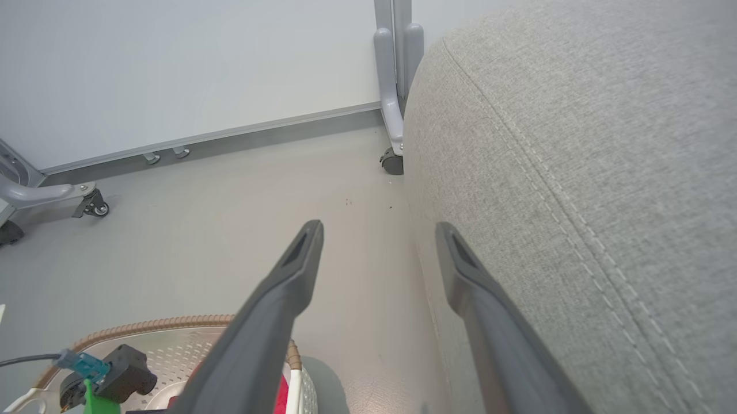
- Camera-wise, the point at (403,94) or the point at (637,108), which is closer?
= point at (637,108)
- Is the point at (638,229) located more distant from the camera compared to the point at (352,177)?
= No.
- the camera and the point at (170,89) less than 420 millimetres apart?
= No.
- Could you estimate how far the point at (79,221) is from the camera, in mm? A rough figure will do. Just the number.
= 672
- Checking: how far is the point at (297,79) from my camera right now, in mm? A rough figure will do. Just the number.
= 637
